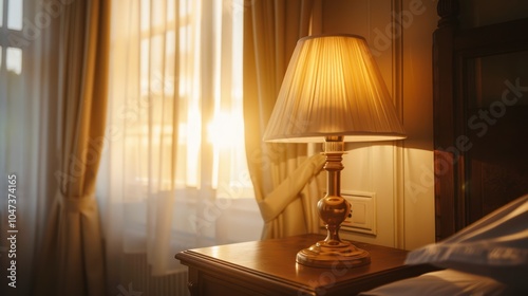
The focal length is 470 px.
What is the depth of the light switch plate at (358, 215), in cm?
163.8
